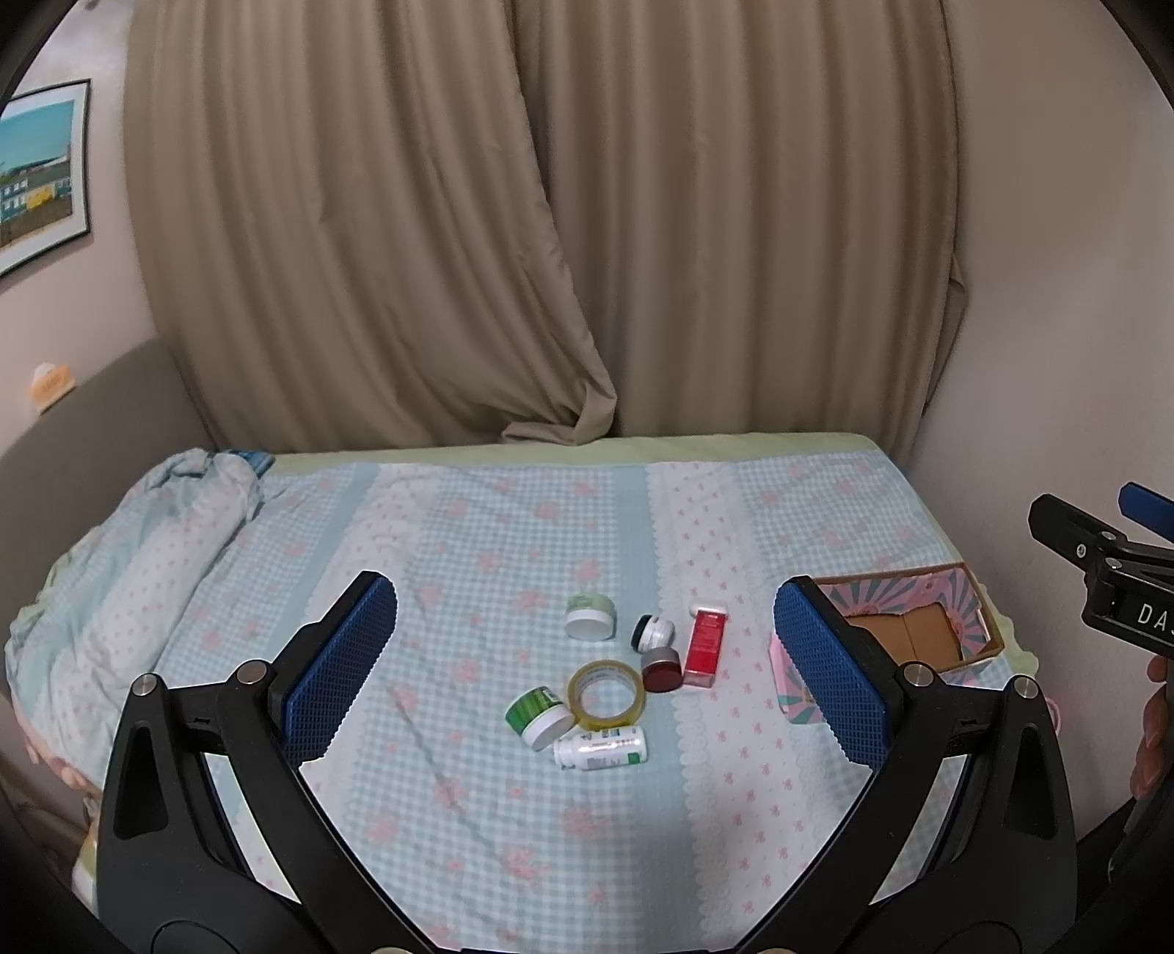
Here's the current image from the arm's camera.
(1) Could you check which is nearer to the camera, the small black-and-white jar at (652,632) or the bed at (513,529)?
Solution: small black-and-white jar
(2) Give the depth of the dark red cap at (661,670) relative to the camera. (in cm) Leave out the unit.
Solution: 51.9
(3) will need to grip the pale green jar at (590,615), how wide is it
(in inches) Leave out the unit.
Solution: 2.8
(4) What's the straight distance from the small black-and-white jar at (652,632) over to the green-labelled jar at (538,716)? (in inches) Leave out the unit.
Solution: 7.4
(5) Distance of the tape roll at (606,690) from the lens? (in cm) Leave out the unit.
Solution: 53.4
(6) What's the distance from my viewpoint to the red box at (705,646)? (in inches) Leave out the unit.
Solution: 21.3
